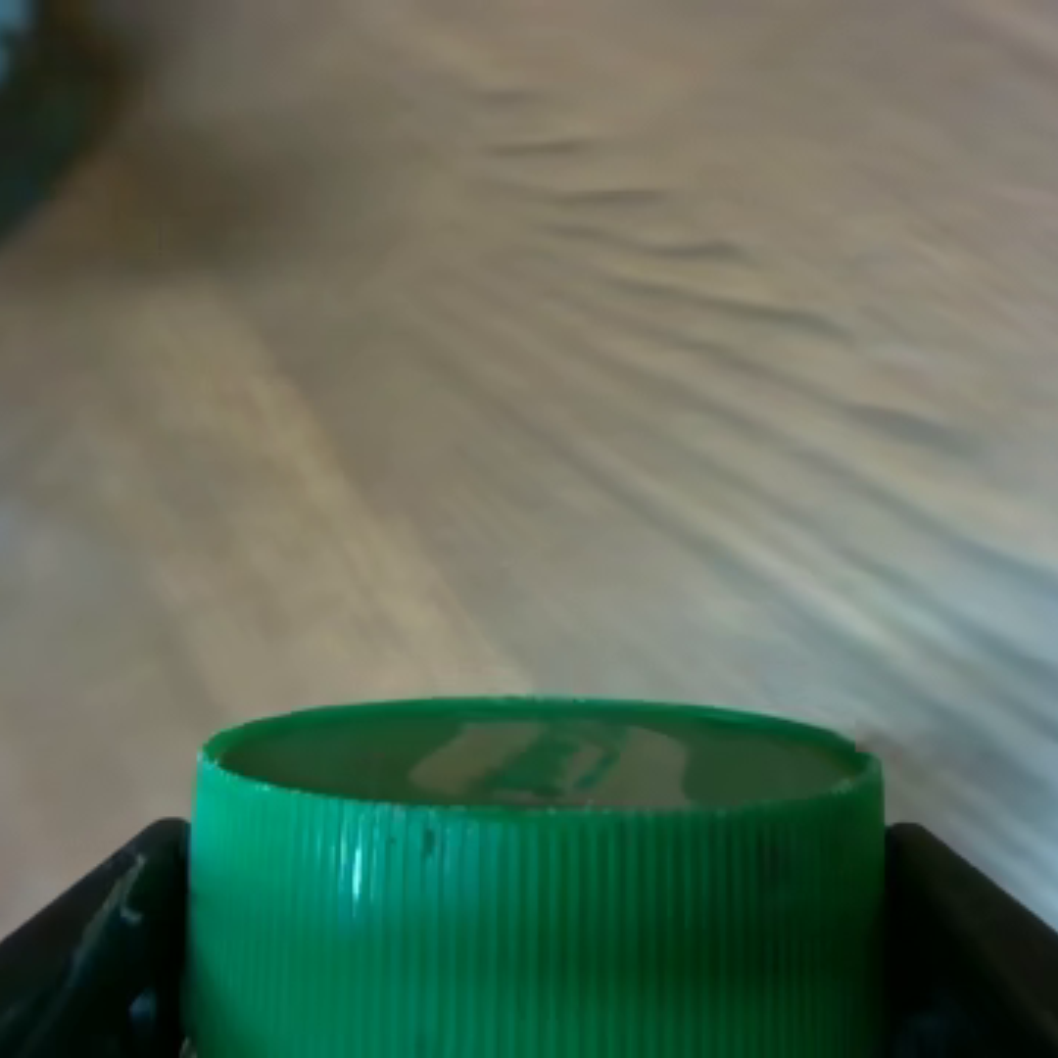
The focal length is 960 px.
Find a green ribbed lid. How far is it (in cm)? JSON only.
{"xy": [509, 877], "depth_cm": 6.5}
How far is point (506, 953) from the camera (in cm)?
6.5
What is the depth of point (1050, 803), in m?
0.191
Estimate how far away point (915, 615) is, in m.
0.212
